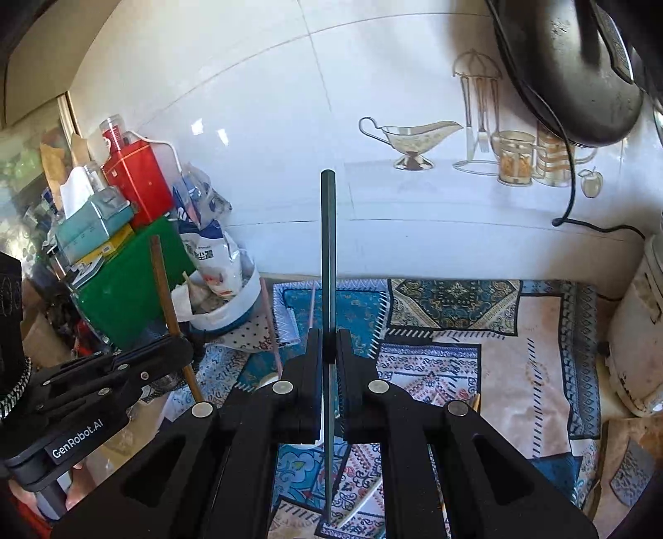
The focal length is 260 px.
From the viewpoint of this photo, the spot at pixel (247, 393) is 0.390 m away.
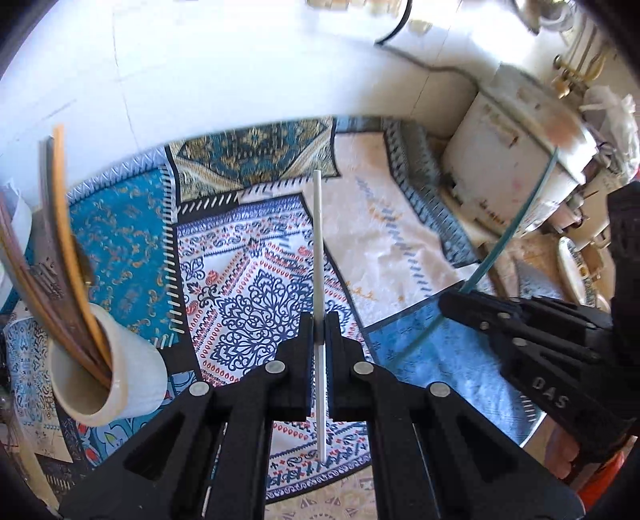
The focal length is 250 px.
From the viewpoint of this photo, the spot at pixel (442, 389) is 0.063 m away.
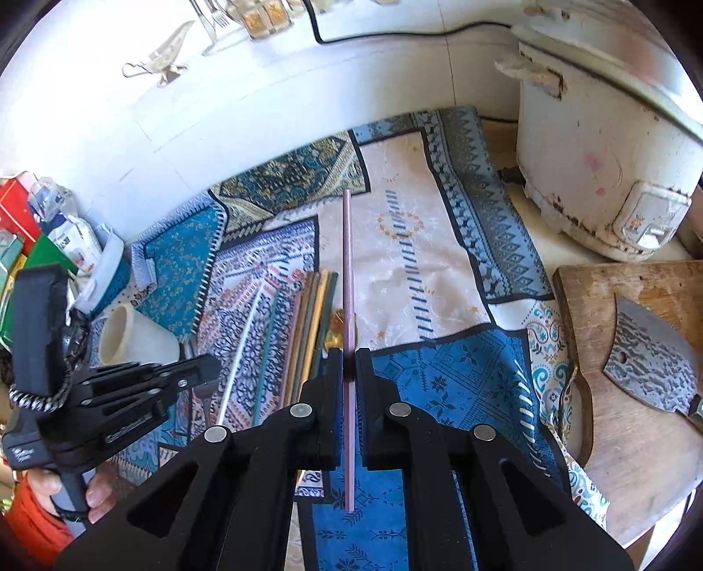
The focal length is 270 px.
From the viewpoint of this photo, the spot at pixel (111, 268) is 0.376 m away.
